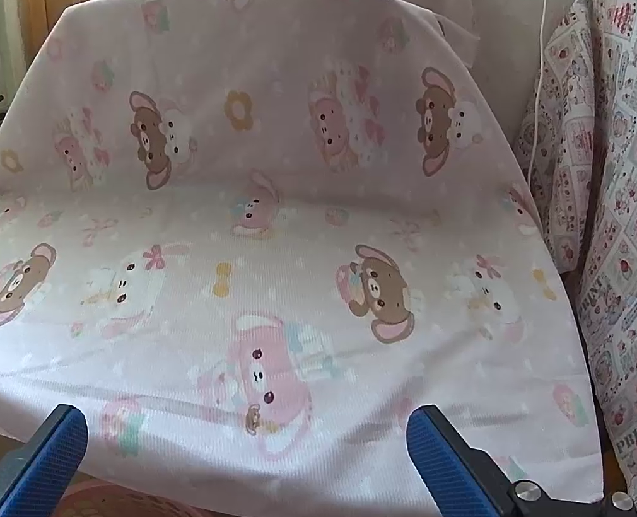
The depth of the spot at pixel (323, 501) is 14.8 cm.
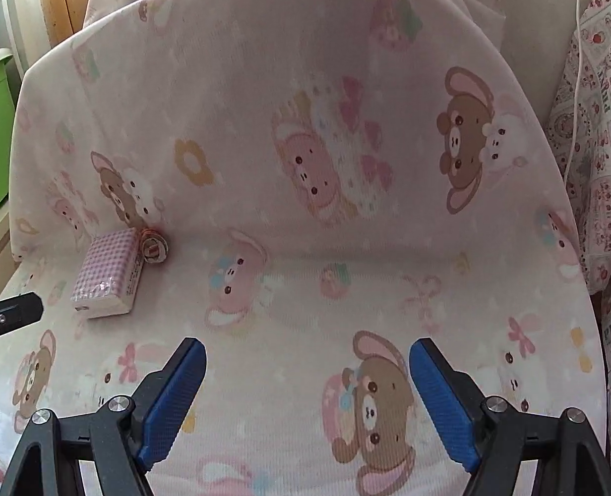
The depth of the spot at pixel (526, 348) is 15.3 cm.
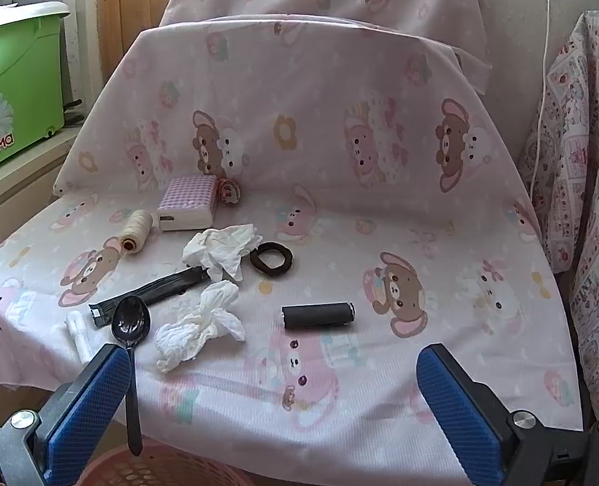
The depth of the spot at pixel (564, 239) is 33.4 cm.
